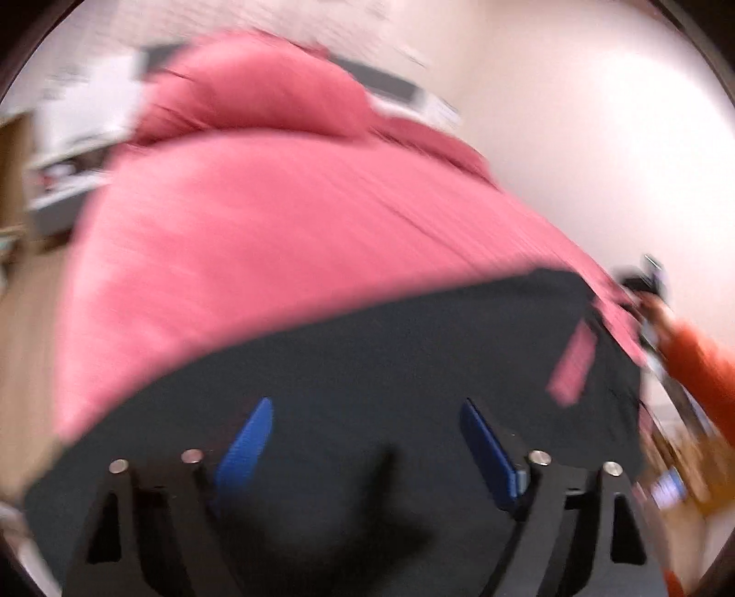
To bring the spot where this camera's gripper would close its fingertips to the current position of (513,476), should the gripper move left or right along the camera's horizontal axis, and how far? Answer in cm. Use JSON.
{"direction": "right", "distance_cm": 4.4}

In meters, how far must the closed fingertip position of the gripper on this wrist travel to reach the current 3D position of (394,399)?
0.092

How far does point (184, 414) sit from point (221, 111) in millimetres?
790

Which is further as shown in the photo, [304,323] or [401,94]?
[401,94]

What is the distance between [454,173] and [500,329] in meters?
0.963

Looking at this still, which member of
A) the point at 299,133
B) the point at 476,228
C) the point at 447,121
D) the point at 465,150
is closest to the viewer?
the point at 476,228

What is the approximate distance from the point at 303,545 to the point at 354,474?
0.059 m

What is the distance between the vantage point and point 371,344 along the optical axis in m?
0.247

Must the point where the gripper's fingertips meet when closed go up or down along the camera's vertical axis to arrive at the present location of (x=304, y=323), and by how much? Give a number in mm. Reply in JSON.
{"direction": "up", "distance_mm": 31}

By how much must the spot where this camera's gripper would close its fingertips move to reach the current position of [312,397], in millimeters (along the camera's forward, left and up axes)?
(64, 37, -22)

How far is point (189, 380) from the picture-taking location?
16.9cm

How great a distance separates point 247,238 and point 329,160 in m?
0.418

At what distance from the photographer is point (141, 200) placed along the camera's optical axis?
0.314 metres

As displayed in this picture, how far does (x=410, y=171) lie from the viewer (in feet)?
2.504

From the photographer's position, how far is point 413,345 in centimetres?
25.8

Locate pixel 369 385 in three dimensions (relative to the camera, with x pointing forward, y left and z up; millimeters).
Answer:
(218, -4, -52)

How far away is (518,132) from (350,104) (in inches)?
67.91

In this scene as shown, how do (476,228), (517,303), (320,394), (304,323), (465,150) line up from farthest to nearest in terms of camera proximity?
1. (465,150)
2. (476,228)
3. (517,303)
4. (304,323)
5. (320,394)

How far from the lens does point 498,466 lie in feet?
0.244

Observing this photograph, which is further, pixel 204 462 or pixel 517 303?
pixel 517 303

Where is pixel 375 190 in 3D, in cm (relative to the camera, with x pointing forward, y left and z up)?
(52.9, -2.0, 25.8)

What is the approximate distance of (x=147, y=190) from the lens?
13.23 inches

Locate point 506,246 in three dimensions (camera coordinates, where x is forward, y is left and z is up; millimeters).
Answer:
(566, -317, 163)

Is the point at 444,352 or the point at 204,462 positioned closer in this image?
the point at 204,462

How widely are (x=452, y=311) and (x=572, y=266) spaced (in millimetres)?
740

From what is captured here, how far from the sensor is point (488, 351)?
283 millimetres

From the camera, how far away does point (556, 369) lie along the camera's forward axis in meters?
0.306
